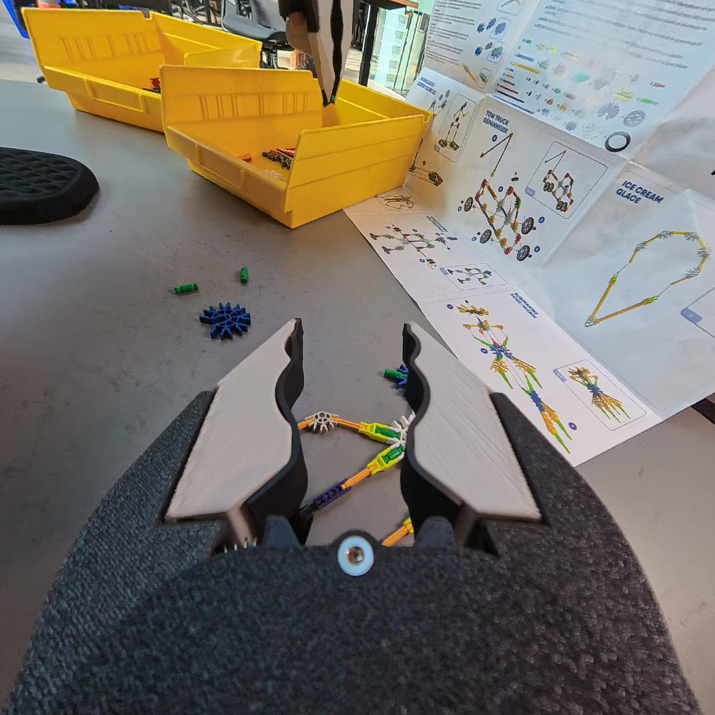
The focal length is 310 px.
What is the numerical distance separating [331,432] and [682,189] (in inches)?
13.79

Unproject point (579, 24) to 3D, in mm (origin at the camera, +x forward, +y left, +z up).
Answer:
(300, -213, 321)

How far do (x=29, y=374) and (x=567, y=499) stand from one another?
27.9 centimetres

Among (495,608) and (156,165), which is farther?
(156,165)

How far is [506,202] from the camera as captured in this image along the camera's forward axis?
382 mm

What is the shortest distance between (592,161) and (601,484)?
0.981 feet

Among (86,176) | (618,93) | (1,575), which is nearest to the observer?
(1,575)

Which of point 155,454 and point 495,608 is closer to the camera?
point 495,608

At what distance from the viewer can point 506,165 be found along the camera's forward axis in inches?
14.67

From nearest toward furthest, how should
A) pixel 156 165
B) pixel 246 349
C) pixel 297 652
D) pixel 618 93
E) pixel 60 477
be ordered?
pixel 297 652 < pixel 60 477 < pixel 246 349 < pixel 618 93 < pixel 156 165

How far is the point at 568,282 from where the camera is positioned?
0.33 metres

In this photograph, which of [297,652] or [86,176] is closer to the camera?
[297,652]

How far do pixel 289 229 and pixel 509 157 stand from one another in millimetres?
273

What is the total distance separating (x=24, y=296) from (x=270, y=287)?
0.18 metres

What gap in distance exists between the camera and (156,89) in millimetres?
580

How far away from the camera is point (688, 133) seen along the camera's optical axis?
254mm

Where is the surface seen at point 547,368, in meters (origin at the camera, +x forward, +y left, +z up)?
(0.288, -0.175, -0.010)

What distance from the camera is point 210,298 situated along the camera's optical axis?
26.5 centimetres

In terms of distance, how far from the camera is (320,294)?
0.972 ft

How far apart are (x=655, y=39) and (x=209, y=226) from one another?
438 millimetres

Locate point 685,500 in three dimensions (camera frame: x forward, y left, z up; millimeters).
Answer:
(223, -234, -102)

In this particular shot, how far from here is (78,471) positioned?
0.16m

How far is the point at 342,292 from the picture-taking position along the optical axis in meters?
0.31
